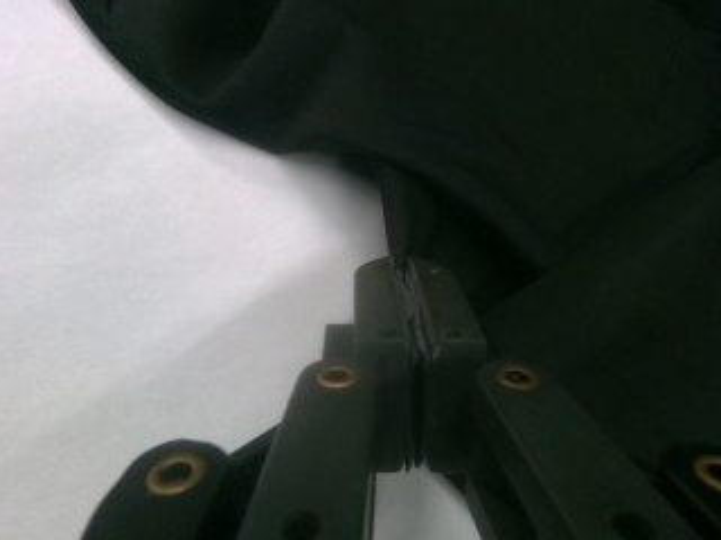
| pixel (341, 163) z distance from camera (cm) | 12.2 |
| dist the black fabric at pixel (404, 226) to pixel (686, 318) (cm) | 7.7 |
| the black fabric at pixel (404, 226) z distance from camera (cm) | 10.9 |
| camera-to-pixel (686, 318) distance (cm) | 12.4 |
